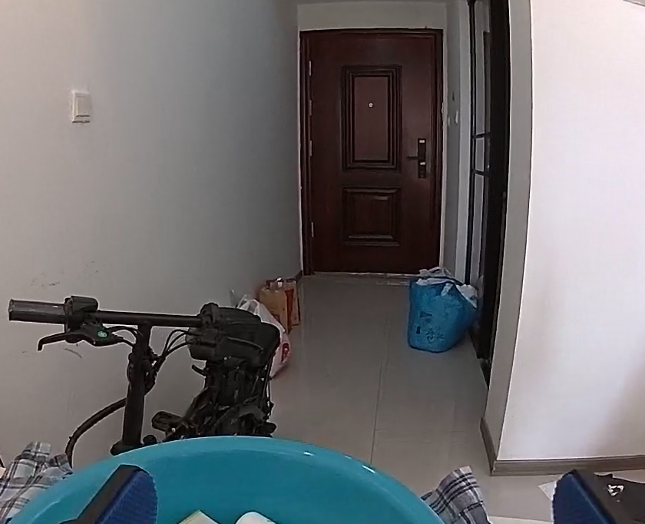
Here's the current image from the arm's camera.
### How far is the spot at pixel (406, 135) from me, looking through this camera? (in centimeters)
393.4 cm

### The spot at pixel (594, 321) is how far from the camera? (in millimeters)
1346 mm

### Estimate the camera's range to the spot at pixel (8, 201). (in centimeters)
94.5 cm

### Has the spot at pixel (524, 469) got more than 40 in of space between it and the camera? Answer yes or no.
yes

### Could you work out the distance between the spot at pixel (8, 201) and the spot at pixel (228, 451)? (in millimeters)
927 mm

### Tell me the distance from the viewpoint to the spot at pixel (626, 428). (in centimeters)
140.1 cm

